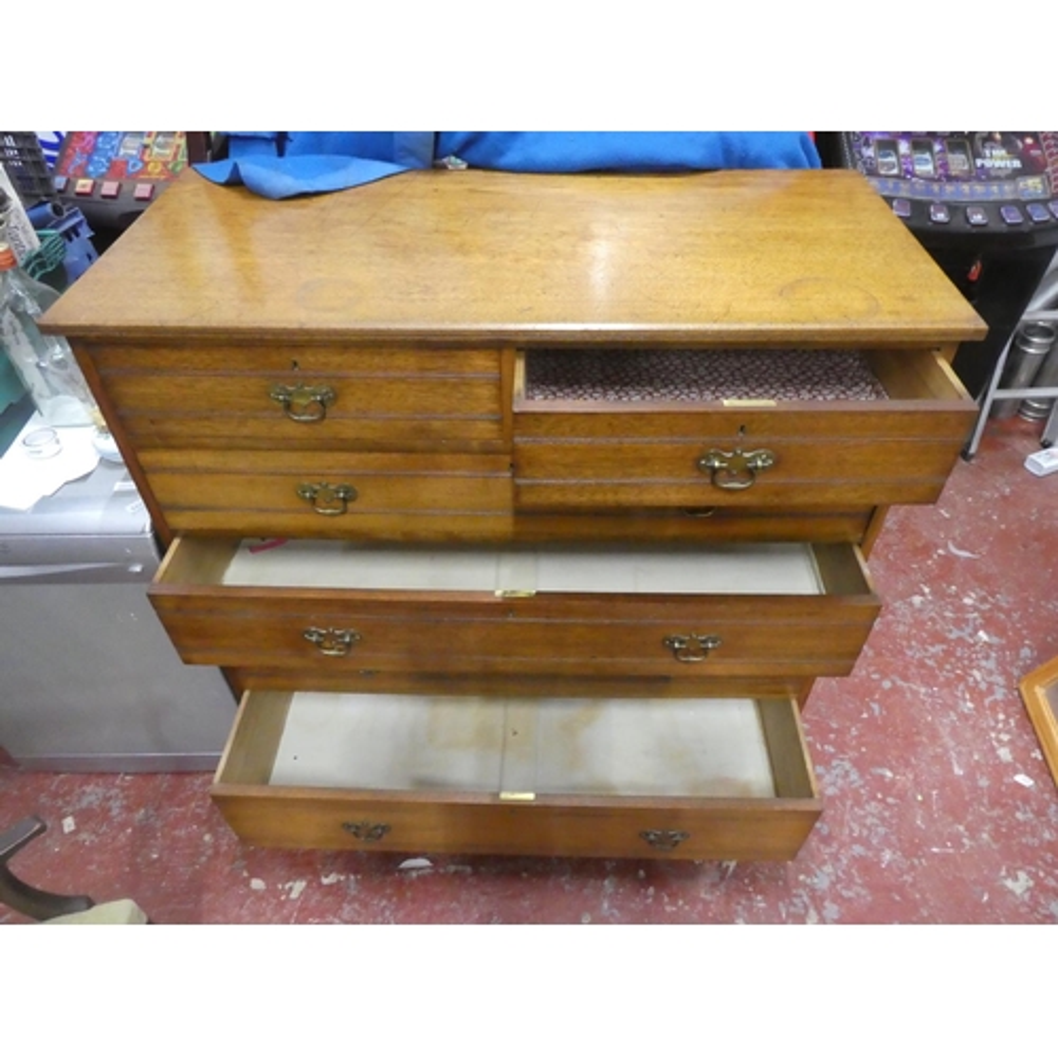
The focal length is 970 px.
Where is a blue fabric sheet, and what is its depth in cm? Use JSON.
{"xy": [487, 153], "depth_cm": 136.0}
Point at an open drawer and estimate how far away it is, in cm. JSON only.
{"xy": [519, 608], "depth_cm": 127.7}
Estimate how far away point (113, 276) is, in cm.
113.3
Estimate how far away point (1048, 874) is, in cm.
156.9
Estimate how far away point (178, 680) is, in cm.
153.9
